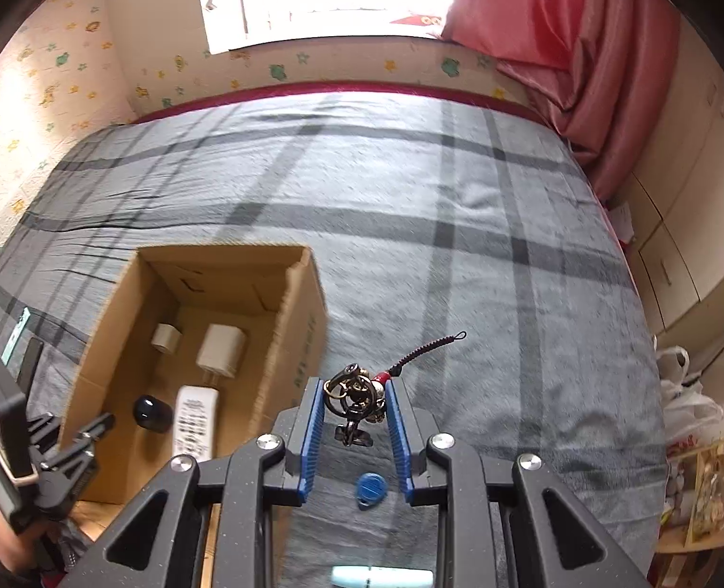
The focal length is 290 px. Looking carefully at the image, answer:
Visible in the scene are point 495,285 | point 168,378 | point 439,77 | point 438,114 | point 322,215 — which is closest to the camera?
point 168,378

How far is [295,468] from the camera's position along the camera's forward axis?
6.8cm

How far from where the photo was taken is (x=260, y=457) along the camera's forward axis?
0.067 meters

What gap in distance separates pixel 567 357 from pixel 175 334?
0.474 meters

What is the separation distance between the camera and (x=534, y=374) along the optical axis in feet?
0.902

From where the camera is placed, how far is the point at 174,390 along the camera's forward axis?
10.83 inches

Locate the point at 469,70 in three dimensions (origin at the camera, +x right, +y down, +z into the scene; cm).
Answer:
(41.5, -86.6, 82.8)

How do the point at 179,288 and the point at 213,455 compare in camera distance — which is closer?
the point at 213,455

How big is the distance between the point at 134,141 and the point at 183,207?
686 mm

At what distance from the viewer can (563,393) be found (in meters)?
0.258

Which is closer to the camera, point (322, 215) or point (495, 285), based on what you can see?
point (495, 285)

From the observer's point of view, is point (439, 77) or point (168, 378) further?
point (439, 77)

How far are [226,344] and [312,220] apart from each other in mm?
224

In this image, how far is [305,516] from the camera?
0.673 ft

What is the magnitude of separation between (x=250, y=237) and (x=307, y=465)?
389 mm

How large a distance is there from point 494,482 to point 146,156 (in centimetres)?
101.4

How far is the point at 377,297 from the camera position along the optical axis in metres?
0.341

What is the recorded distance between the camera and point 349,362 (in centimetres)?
29.6

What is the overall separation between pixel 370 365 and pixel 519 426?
0.556 ft

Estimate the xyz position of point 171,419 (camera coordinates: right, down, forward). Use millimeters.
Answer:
(-211, 136, 251)

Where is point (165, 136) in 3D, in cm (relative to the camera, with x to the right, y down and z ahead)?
(-62.2, -51.8, 68.4)

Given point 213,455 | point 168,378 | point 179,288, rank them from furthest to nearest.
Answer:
point 179,288 → point 168,378 → point 213,455

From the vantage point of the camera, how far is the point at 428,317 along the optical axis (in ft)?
1.063
